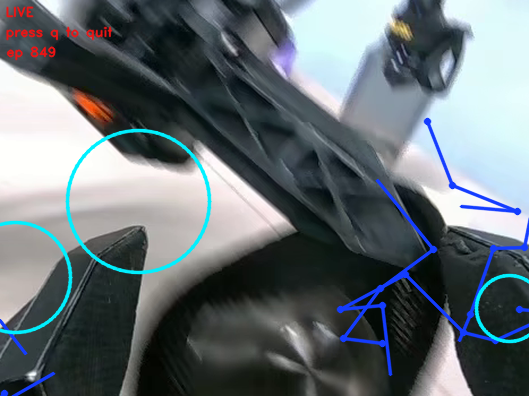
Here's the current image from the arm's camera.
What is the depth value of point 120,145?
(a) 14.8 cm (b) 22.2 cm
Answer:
a
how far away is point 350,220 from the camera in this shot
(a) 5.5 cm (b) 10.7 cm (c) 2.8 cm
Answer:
b
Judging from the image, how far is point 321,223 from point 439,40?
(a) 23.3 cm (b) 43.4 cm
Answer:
b
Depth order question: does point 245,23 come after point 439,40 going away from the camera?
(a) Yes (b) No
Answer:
b
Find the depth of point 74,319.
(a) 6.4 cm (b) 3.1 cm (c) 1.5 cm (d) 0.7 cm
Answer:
a
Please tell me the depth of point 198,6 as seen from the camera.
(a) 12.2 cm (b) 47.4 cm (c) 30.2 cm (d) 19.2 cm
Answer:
a
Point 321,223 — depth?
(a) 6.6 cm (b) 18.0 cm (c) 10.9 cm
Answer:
c
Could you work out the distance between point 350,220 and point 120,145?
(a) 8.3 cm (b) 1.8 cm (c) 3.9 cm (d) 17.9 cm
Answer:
a
